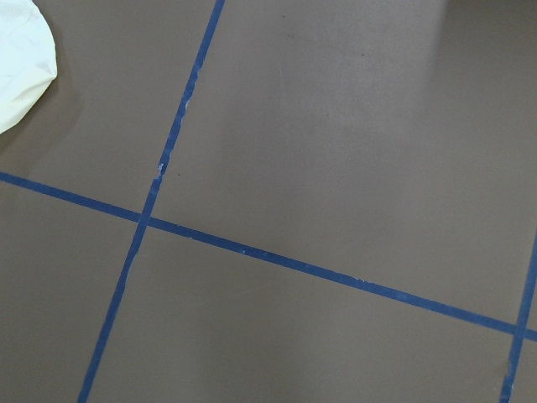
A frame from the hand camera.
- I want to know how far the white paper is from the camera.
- 44.6 cm
